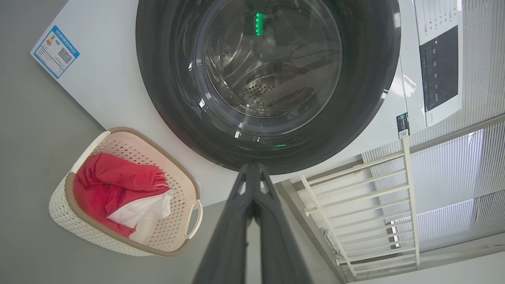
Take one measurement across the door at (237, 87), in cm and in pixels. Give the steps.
Physical size ~ 47.1 cm
Edges: (146, 87), (389, 87)
Apparent size = 389 - 146 = 243 px
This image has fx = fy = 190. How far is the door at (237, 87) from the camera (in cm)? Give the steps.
Distance from the camera = focal length * physical size / apparent size = 190 * 47.1 / 243 = 36.8 cm
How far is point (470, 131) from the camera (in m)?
1.059
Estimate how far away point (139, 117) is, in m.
0.458
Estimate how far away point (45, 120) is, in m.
0.389
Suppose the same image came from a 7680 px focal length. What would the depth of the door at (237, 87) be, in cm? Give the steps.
Distance from the camera = focal length * physical size / apparent size = 7680 * 47.1 / 243 = 1488.6 cm
